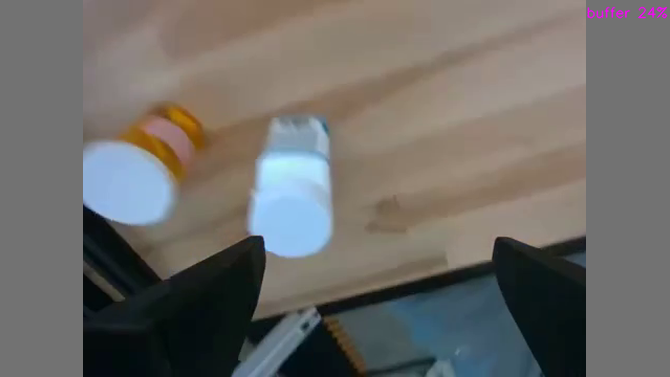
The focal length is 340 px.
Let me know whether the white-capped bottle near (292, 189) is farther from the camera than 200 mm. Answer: no
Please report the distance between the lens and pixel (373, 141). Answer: 222 mm
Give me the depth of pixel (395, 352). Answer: 363 mm
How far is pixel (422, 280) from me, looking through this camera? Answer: 298 mm
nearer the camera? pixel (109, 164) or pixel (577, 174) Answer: pixel (109, 164)
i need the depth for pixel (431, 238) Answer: 271 mm
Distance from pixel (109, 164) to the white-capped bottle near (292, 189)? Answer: 85 mm
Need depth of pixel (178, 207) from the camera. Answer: 251 mm
